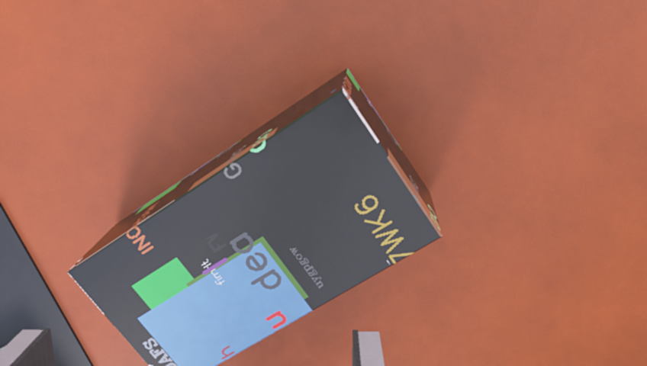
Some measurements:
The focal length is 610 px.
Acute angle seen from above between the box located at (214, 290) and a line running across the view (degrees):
34 degrees
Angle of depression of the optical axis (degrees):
71 degrees
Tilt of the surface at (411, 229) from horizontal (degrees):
0 degrees
